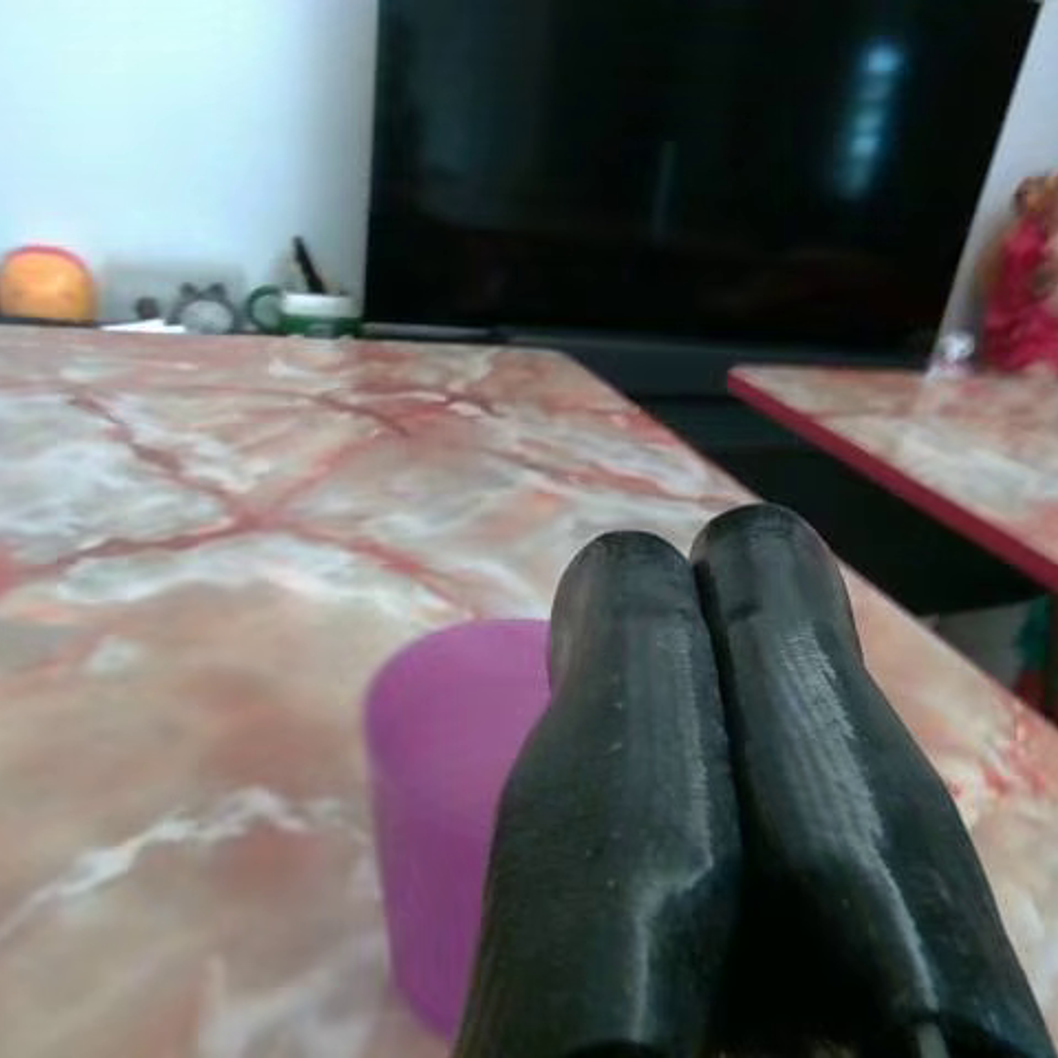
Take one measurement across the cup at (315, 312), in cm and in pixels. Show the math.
Actual size: about 15.4 cm
Edge pixels: (245, 308), (359, 316)
Size in the image = sqrt((359 - 245)^2 + (316 - 308)^2) = 114 px
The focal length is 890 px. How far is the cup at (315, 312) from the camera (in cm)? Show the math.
Distance from the camera = focal length * actual size / size in the image = 890 * 15.4 / 114 = 120.2 cm
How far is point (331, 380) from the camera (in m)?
0.638
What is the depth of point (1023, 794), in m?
0.337
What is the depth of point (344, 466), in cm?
50.5
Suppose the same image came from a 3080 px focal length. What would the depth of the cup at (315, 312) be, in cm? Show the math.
Distance from the camera = focal length * actual size / size in the image = 3080 * 15.4 / 114 = 416.1 cm
